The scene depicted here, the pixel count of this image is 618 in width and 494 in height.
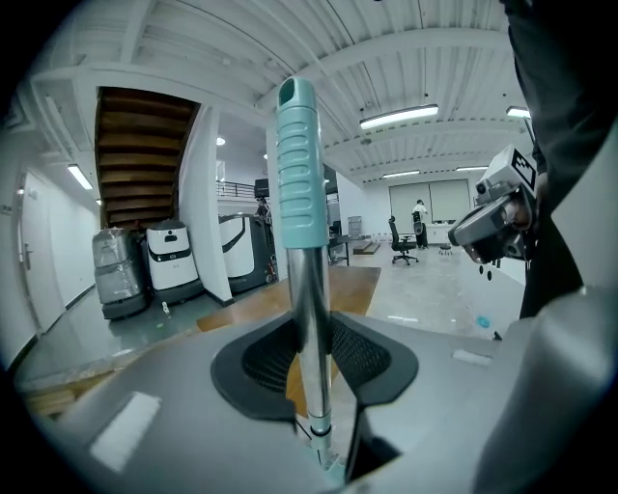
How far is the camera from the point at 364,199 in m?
5.74

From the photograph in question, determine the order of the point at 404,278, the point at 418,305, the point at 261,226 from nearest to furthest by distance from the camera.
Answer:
1. the point at 418,305
2. the point at 261,226
3. the point at 404,278

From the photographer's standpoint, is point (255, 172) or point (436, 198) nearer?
point (436, 198)

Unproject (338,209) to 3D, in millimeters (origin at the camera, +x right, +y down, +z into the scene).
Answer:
(1208, -1426, 6324)

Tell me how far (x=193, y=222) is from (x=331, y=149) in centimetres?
304.8

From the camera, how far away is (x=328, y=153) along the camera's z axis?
3019 millimetres

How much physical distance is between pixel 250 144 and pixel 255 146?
0.916 ft

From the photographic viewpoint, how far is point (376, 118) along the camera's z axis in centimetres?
158.3

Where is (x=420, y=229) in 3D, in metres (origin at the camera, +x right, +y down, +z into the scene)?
(3.506, -0.406, 4.025)

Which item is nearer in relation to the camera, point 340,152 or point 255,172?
point 340,152

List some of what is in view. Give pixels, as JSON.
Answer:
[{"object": "teal-gripped mop", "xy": [307, 310]}]

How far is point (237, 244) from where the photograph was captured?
1.76 metres

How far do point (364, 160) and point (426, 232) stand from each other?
312.4 centimetres

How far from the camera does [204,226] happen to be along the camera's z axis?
1398mm

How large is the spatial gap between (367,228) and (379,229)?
0.49 m

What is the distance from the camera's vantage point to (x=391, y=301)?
1.78 metres

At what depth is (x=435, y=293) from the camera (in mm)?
1687

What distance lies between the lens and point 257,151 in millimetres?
6419
